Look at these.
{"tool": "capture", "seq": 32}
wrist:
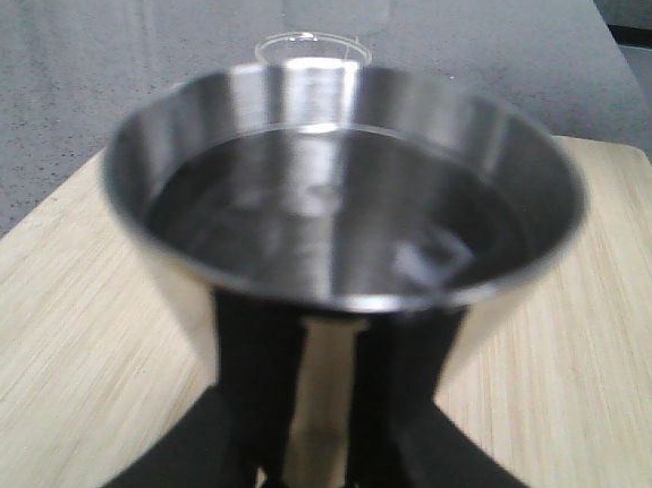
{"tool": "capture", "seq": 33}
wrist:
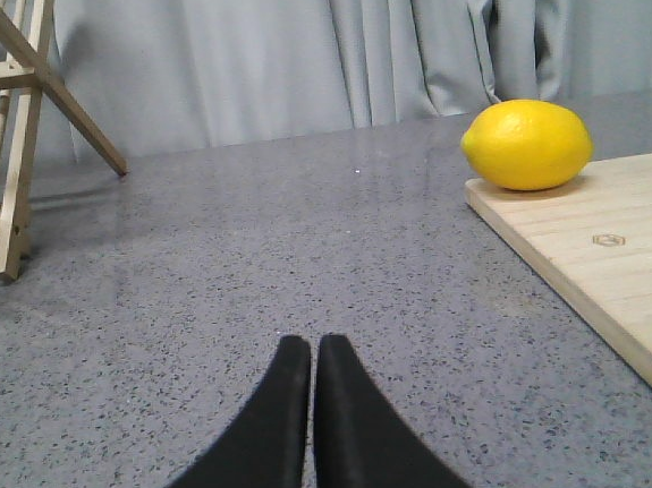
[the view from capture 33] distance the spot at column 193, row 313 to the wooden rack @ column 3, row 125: 0.285 m.
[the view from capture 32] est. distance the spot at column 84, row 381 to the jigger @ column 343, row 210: 0.114 m.
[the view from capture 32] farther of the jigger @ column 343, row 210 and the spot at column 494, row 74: The spot at column 494, row 74.
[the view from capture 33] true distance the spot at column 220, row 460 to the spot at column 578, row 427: 0.198 m.
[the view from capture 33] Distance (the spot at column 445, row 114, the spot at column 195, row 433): 0.618 m.
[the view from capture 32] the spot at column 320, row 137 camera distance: 0.106 m.
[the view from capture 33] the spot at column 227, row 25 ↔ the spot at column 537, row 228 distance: 0.525 m.
